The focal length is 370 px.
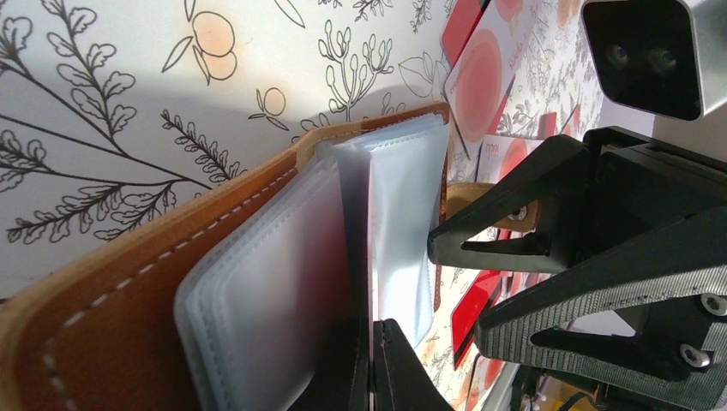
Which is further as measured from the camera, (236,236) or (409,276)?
(409,276)

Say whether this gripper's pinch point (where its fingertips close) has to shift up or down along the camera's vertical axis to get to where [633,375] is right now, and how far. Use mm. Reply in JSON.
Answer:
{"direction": "down", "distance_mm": 20}

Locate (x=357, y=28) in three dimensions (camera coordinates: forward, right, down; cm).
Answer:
(11.1, -0.2, -5.3)

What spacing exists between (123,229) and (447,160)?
13.1 cm

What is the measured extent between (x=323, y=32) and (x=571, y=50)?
1.032 ft

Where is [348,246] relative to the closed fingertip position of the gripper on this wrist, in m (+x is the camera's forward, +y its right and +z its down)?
(0.009, -0.006, -0.023)

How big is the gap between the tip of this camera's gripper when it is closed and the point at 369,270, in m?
0.019

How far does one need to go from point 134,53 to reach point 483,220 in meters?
0.131

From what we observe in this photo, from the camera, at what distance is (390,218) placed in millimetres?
124

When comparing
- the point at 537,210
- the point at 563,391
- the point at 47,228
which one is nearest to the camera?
the point at 47,228

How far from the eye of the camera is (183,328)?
6.2cm

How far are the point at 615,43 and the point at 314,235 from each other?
0.120 m

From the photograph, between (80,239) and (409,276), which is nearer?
(80,239)

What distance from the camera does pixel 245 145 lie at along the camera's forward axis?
0.290ft

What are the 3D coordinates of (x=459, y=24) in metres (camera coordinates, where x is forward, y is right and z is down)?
(0.159, 0.041, -0.078)

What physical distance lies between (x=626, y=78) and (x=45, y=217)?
16.7cm

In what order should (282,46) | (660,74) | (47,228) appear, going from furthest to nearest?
1. (660,74)
2. (282,46)
3. (47,228)

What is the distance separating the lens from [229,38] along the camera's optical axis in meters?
0.080

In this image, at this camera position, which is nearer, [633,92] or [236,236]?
[236,236]

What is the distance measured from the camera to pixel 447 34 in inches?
6.04

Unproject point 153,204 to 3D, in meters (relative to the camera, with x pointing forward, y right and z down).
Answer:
(0.074, -0.043, 0.000)

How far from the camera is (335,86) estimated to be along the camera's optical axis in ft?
0.355

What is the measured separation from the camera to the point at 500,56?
0.197 metres

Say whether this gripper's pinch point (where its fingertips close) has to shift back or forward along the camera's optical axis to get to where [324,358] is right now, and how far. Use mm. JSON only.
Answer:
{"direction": "back", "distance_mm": 25}

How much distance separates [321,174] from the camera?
0.301ft

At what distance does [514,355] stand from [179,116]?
11.5cm

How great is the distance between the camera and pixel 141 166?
0.233 ft
